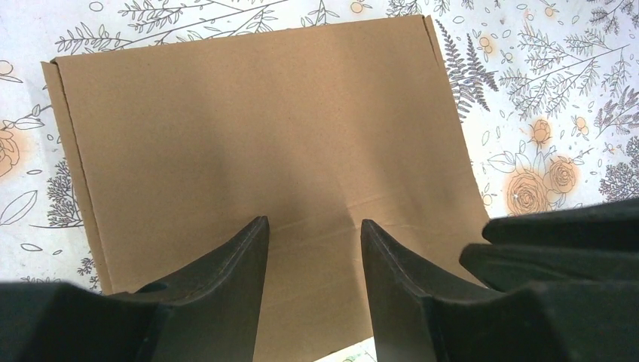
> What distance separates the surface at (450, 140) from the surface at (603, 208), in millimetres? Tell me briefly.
The Euclidean distance from the surface at (450, 140) to the surface at (603, 208) measures 81mm.
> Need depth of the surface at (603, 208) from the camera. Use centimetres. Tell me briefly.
The surface at (603, 208) is at a depth of 12.0cm.
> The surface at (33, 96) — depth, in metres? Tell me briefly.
From the lens, the surface at (33, 96) is about 0.164m away.
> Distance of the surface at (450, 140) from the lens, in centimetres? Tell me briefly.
The range from the camera to the surface at (450, 140) is 18.7cm.
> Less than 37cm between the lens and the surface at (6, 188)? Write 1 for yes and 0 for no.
1
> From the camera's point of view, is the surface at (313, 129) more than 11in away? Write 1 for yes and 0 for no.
0
